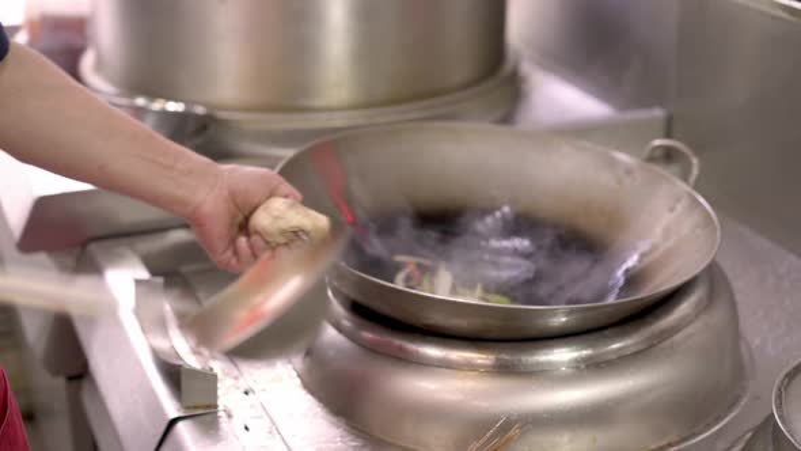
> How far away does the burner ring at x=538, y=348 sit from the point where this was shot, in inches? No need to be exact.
58 inches
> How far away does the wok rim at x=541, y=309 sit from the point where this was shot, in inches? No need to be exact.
57 inches
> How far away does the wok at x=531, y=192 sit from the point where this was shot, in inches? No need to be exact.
69 inches
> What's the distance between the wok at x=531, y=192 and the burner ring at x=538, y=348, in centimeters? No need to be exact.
31 centimeters
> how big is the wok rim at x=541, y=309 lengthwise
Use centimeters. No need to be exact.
40 centimeters
